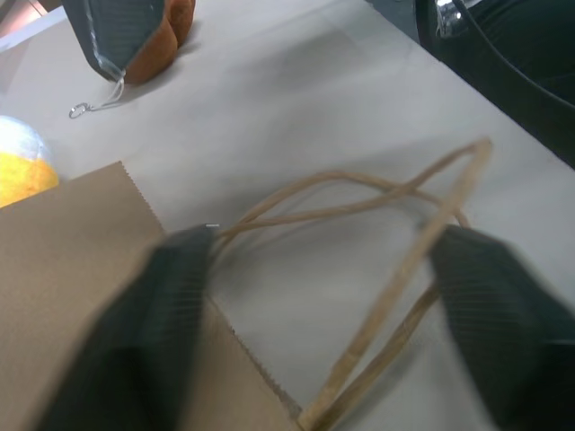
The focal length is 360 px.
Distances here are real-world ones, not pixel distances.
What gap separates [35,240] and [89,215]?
2.1 cm

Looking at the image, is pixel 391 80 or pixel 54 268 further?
pixel 391 80

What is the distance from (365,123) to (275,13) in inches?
6.69

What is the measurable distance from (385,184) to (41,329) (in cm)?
12.9

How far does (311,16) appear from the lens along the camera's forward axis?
10.22 inches

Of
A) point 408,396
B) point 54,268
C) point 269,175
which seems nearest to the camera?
point 408,396

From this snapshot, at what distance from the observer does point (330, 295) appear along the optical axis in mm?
121

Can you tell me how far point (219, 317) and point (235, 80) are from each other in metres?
0.187

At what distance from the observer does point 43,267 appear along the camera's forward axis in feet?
0.410

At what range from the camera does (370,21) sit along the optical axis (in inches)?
9.00

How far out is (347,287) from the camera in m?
0.120

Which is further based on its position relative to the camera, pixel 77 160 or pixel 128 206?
pixel 77 160

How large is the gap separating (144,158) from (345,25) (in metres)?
0.158

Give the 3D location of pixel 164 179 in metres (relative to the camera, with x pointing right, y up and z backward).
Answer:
(-0.068, 0.020, -0.196)

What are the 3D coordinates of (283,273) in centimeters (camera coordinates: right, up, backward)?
(-0.2, -2.2, -13.2)

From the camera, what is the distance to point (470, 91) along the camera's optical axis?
6.36 inches

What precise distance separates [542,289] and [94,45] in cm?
9.8

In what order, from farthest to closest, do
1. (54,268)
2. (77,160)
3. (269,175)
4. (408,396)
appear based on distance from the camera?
1. (77,160)
2. (269,175)
3. (54,268)
4. (408,396)

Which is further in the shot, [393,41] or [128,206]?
[393,41]

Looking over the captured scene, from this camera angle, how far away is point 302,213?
0.147m

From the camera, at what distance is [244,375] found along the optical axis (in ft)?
0.280

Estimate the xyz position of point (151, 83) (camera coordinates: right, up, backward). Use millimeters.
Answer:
(-109, 106, -282)

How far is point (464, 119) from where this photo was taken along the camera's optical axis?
0.151m
